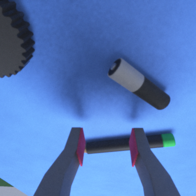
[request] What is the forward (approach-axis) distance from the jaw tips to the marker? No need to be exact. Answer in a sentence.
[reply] The forward distance from the fingertips along the approach axis to the marker is 1 centimetre.
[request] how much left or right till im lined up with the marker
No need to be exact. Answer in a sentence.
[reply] The sideways correction needed to align the end effector with the marker is 2 centimetres to the right.
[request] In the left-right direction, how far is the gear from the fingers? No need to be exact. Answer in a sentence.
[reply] The arm's lateral step to align the jaws with the gear is 6 centimetres to the left.
